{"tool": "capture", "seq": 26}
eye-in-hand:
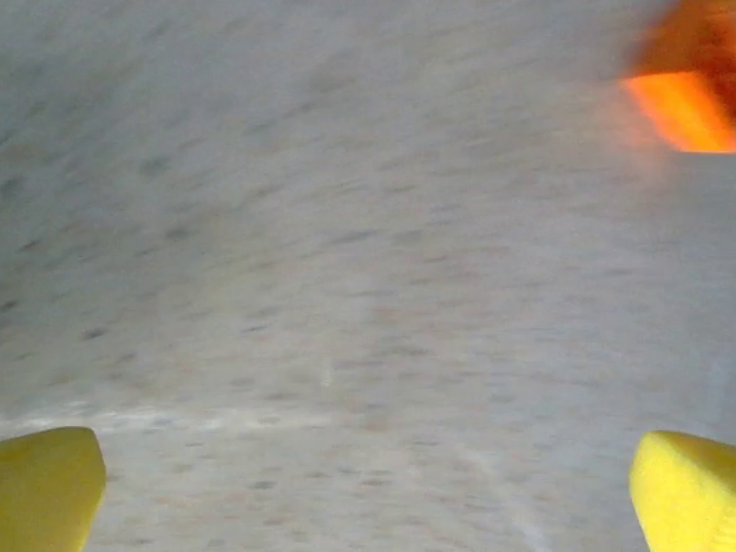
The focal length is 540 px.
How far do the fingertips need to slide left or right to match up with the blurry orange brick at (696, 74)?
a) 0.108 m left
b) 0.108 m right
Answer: b)
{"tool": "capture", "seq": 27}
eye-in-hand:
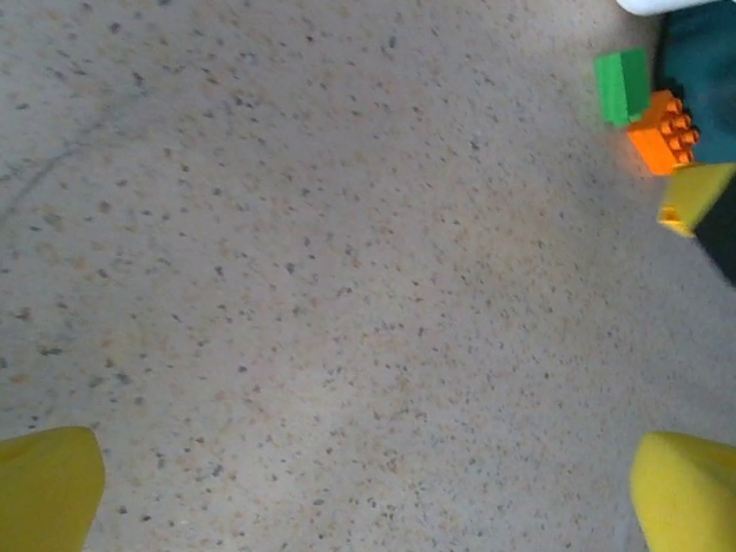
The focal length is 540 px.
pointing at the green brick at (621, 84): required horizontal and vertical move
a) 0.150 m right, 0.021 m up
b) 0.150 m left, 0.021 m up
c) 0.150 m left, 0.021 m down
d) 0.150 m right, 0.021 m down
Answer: a)
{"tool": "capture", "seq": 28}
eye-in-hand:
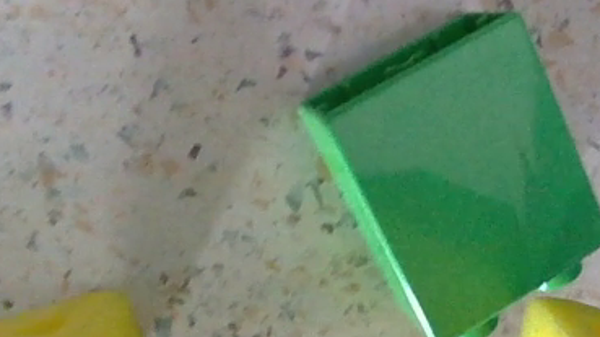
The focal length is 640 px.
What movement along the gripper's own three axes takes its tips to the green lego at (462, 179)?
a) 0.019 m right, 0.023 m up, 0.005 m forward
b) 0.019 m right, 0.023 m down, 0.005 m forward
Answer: a)
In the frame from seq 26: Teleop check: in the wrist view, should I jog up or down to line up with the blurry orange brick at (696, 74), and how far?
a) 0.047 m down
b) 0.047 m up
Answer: b)
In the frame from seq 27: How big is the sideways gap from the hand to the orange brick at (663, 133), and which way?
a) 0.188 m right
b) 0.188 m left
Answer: a)
